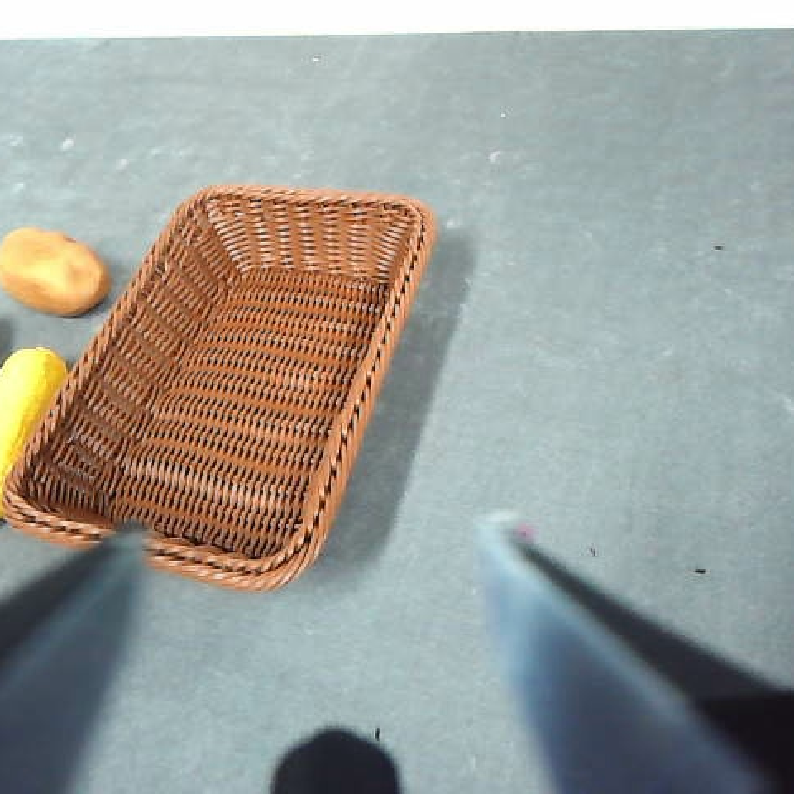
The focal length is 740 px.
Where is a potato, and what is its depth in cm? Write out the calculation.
Location: (43, 268)
Edges: (33, 308), (69, 237)
Apparent size = √((69 - 33)² + (308 - 237)²) = 80 px
True size ≈ 5.9 cm
Distance = focal length · true size / apparent size = 740 · 5.9 / 80 = 54.6 cm
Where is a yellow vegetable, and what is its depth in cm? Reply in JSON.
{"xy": [33, 373], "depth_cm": 49.6}
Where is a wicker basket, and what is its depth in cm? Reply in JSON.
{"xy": [209, 417], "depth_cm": 48.1}
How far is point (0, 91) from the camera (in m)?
0.800
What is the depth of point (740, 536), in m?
0.392
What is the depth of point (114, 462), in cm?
46.4
